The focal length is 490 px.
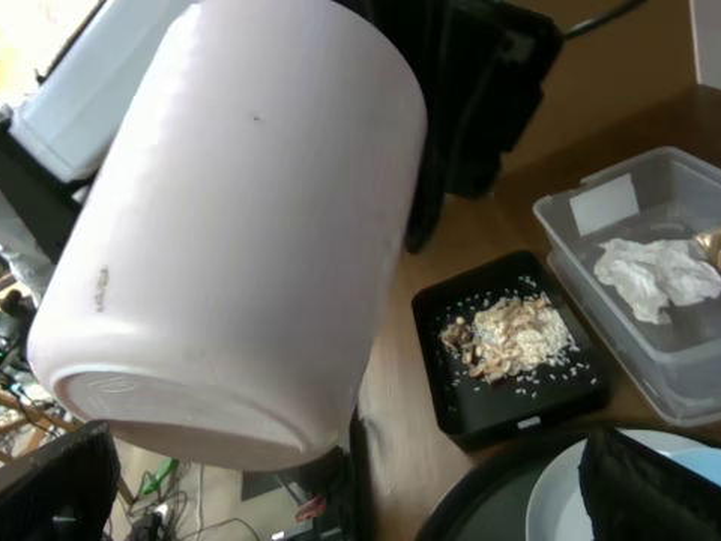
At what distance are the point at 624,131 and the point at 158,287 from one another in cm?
101.5

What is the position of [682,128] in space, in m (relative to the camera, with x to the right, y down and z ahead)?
(0.544, -0.240, 0.832)

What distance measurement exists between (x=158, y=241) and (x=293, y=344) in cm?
2.8

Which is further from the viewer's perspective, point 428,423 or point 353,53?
point 428,423

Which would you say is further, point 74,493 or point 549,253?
point 549,253

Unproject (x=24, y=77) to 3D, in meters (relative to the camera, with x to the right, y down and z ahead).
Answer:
(-1.502, -0.864, 2.113)

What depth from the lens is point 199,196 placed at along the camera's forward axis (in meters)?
0.08

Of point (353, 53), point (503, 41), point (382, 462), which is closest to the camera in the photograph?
point (353, 53)

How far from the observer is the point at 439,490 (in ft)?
1.72

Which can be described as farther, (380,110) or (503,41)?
(503,41)

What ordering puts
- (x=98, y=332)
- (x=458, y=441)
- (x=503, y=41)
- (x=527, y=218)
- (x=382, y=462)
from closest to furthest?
(x=98, y=332) < (x=503, y=41) < (x=458, y=441) < (x=382, y=462) < (x=527, y=218)

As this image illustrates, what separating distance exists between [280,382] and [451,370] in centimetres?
59.4

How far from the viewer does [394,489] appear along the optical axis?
1.803ft

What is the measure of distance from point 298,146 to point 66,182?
309mm

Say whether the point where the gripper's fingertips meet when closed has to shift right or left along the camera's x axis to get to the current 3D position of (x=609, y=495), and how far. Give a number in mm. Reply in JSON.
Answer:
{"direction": "right", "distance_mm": 47}

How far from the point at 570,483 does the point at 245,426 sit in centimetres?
46.5

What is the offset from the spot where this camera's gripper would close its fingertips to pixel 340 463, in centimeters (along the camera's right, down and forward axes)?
(-2.1, 19.0, 47.3)

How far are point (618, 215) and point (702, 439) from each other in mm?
330

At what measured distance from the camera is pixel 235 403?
0.08 meters

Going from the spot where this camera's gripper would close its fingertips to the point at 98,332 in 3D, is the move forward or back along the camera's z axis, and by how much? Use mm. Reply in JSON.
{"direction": "back", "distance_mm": 20}

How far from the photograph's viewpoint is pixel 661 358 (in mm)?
410

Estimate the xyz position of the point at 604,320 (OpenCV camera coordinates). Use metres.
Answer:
(0.284, 0.059, 0.575)

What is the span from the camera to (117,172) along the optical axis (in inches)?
3.57

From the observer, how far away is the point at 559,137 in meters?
0.94

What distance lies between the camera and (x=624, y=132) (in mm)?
905

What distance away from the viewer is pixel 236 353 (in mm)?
74

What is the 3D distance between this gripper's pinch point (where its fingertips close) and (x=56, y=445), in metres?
0.05
